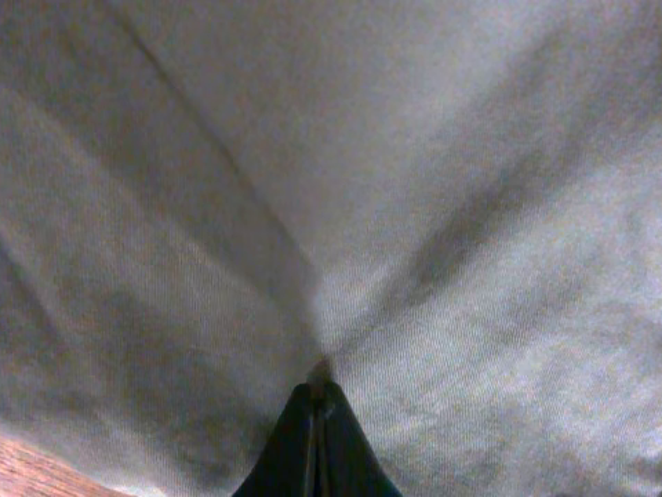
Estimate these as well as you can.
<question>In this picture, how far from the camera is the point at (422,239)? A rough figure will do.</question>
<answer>Around 4in</answer>
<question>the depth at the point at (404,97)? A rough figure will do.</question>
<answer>Around 3in</answer>
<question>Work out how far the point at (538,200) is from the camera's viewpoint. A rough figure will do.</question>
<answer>Around 4in</answer>
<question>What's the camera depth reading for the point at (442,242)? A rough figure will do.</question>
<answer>Around 4in</answer>
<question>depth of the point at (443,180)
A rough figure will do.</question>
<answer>Around 4in</answer>
